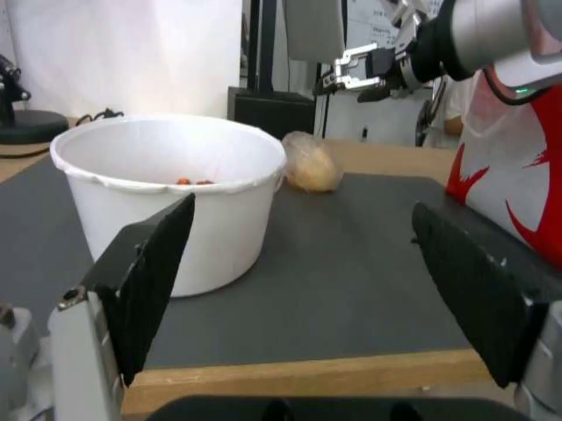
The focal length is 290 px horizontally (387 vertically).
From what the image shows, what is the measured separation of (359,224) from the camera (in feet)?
1.427

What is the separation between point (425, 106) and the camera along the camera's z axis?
2283mm

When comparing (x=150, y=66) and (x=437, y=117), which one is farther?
(x=437, y=117)

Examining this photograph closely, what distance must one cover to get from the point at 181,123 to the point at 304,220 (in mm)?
209

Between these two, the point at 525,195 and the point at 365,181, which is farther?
the point at 365,181

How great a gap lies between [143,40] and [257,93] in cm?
31.6

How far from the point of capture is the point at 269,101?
2.215 feet

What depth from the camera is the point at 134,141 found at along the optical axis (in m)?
0.377

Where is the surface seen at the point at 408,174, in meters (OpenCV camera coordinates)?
(0.305, -0.061, 0.667)

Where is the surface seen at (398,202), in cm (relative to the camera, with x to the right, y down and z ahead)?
(21.9, -0.9, 51.9)

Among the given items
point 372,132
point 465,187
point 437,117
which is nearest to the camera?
point 465,187

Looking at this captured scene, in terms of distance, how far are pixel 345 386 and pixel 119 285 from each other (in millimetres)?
221

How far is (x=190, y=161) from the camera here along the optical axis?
41.6 cm

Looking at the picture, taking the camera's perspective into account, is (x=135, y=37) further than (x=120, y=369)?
Yes

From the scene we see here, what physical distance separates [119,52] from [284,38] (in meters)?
2.309

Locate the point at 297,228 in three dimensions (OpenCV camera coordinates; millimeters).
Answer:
(25, 21, 404)

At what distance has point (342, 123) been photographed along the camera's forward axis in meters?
3.231

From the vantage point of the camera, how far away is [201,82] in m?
0.778

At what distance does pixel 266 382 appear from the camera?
0.753 ft

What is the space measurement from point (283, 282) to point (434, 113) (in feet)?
7.535

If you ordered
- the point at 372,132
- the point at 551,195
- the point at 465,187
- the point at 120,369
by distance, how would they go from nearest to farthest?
the point at 120,369 → the point at 551,195 → the point at 465,187 → the point at 372,132

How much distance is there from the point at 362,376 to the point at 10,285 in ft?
1.051

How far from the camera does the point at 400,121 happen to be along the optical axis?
3321 mm
